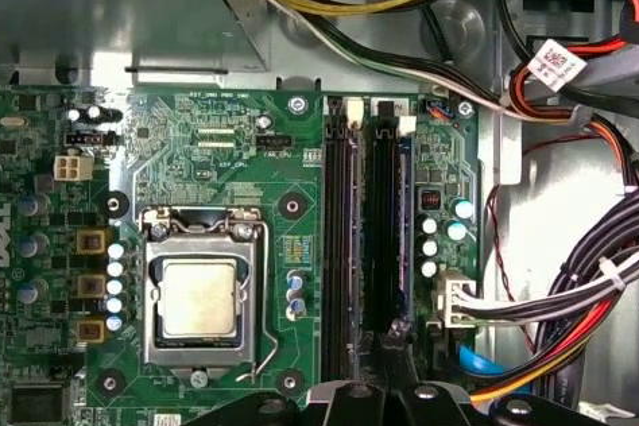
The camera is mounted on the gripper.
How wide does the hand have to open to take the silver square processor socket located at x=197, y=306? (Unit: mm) 32
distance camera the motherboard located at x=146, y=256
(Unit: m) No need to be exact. 0.22
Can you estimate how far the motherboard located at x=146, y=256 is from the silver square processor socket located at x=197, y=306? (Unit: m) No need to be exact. 0.03
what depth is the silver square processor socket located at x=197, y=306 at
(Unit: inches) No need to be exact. 9
